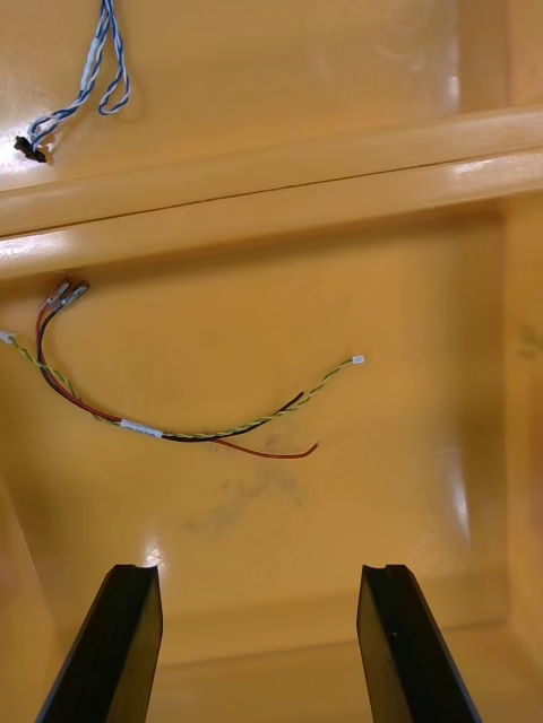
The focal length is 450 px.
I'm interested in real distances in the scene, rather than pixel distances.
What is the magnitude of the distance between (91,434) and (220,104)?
188mm

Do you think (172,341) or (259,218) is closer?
(259,218)

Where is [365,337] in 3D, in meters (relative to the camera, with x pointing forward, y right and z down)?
(0.245, 0.057, -0.013)

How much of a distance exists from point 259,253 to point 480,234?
0.116 metres

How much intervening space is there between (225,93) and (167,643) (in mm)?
332

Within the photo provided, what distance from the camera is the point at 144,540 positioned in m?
0.275

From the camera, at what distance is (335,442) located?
261 millimetres

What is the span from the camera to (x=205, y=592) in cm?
28.6

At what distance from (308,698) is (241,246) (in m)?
0.275

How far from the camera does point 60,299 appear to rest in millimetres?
233

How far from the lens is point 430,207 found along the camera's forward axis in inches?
6.54

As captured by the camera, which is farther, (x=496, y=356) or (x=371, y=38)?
(x=496, y=356)

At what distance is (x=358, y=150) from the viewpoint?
16.1 centimetres

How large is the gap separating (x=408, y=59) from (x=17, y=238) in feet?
0.638

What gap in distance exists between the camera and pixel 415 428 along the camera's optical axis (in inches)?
10.22

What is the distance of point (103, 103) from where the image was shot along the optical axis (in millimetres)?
210

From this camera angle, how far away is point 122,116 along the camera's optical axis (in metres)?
0.213

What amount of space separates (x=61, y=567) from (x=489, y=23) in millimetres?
379

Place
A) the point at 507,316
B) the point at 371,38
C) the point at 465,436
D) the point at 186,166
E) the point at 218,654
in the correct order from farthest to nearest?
the point at 218,654 > the point at 465,436 > the point at 507,316 > the point at 371,38 > the point at 186,166

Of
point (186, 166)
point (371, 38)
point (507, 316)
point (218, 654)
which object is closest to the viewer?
point (186, 166)

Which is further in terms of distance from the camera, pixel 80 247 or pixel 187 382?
pixel 187 382

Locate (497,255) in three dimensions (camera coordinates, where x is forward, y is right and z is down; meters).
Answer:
(0.235, 0.125, -0.056)

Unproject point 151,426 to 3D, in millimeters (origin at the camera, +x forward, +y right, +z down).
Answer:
(255, -63, 37)
